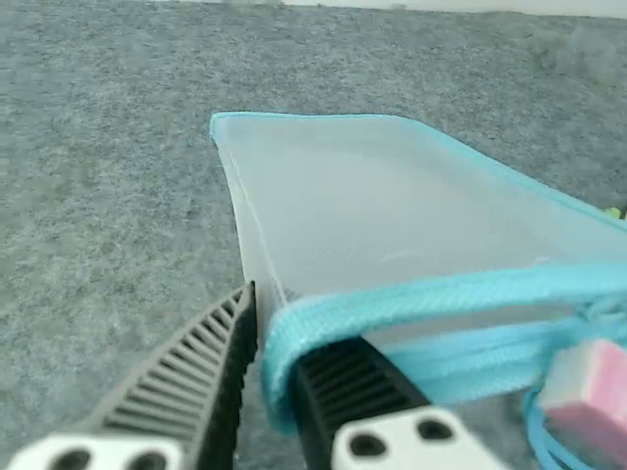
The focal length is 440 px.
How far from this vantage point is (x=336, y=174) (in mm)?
234

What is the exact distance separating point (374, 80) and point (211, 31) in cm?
12.4

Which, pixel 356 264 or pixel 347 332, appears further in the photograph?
pixel 356 264

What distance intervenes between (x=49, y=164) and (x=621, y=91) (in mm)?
387

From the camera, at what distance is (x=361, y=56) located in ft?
1.049

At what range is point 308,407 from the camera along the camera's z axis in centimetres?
8.7

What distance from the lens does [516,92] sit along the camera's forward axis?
312 millimetres

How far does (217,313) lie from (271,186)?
4.65 inches

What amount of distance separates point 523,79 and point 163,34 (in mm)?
260

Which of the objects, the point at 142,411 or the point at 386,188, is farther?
the point at 386,188

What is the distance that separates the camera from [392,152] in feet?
0.833

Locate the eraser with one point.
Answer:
[588, 387]

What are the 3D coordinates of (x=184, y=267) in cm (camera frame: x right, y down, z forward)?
(-6.2, 1.4, 21.7)

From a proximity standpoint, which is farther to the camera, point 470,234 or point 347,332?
point 470,234

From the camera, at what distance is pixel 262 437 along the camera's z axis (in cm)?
17.9

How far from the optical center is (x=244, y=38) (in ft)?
1.051

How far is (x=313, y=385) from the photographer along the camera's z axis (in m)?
0.089

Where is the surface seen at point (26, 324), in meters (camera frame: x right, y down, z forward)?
(-0.126, 0.038, 0.196)
